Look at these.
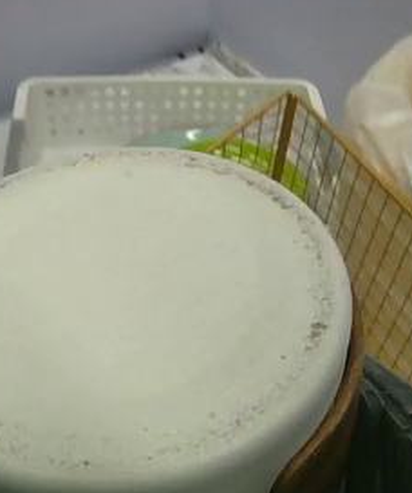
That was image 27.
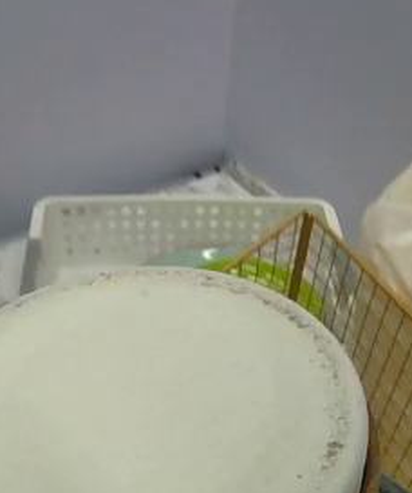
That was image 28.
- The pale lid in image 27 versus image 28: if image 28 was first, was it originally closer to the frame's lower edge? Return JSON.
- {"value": "yes"}
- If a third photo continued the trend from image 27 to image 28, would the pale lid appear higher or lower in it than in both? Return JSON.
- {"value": "lower"}
